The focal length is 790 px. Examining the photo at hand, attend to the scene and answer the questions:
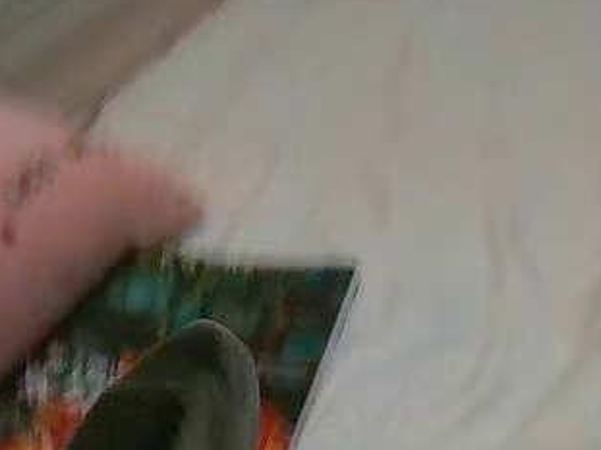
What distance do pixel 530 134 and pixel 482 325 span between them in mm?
242

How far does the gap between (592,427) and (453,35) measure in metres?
0.598

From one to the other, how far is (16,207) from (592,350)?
1.006 feet

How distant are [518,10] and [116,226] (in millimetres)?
577

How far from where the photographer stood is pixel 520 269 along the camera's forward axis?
1.430ft

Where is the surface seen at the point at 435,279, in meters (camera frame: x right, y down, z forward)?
(0.079, 0.032, 0.448)

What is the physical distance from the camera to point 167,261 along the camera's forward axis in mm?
488

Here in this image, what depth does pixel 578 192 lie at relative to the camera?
49.9cm

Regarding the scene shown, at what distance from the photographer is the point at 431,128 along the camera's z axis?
0.643 meters

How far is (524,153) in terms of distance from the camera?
1.861 feet

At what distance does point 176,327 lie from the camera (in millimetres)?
431

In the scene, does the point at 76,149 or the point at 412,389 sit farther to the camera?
the point at 76,149

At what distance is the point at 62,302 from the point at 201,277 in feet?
0.255

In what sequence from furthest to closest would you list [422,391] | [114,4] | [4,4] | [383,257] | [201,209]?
[114,4], [4,4], [201,209], [383,257], [422,391]

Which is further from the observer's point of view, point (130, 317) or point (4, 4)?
point (4, 4)

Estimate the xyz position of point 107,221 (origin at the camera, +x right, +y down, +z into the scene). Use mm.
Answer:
(-113, -1, 485)

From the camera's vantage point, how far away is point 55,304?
43.8 cm

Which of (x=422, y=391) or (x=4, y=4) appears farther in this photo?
(x=4, y=4)

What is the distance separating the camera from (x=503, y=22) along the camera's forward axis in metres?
0.851

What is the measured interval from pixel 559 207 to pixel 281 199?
0.204 meters

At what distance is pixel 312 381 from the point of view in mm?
389

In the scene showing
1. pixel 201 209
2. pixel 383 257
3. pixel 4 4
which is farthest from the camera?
pixel 4 4

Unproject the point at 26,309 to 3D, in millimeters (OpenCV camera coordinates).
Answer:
(-139, 45, 418)
